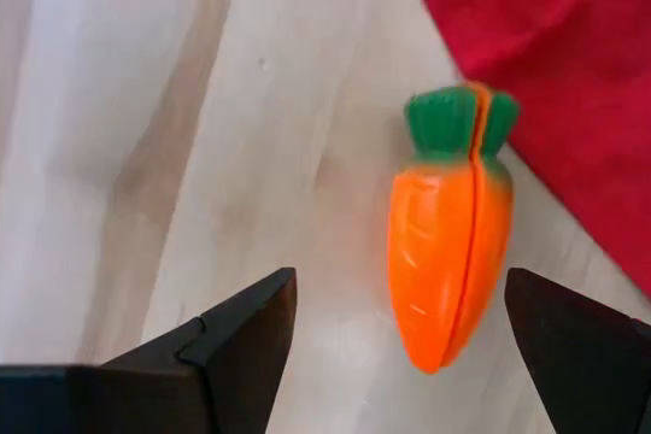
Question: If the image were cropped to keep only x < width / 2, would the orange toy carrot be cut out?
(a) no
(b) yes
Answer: b

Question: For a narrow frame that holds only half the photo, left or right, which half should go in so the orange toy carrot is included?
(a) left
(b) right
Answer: b

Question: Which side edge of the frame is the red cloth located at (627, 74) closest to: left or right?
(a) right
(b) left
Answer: a

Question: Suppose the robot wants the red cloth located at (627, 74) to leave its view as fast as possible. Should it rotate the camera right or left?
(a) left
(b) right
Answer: a

